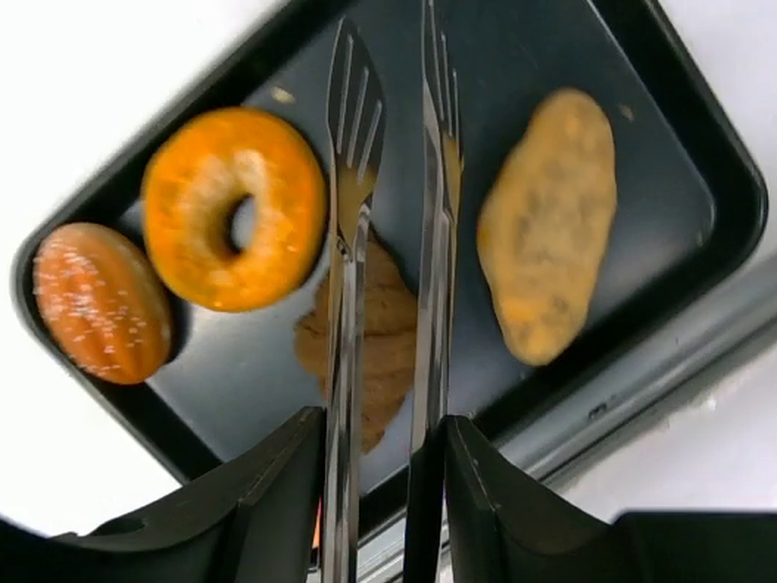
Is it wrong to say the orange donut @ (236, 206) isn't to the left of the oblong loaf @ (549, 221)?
yes

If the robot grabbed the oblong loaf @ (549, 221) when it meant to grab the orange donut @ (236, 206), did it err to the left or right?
right

